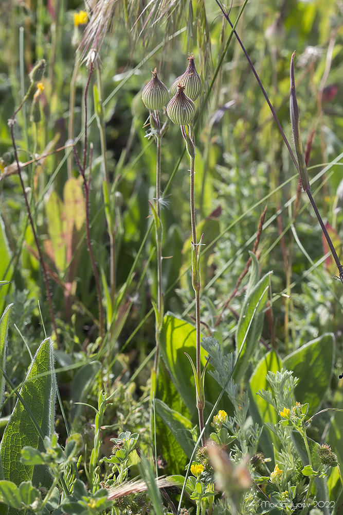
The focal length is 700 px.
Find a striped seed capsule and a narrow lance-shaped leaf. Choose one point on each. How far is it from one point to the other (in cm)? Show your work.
Striped seed capsule: pixel (189, 81), depth ≈ 26.1 cm
Narrow lance-shaped leaf: pixel (296, 129), depth ≈ 26.7 cm
Gap in the image plane ≈ 4.4 cm
Depth gap = 26.7 − 26.1 = 0.6 cm
Total distance = √(gap in the image plane² + depth gap²) = √(4.4² + 0.6²) = 4.4 cm
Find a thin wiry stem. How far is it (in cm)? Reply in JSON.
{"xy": [196, 276], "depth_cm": 26.6}
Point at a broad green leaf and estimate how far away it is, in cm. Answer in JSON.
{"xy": [251, 319], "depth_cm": 30.4}
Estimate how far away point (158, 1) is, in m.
0.30
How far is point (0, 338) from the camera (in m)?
0.28
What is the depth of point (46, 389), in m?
0.29
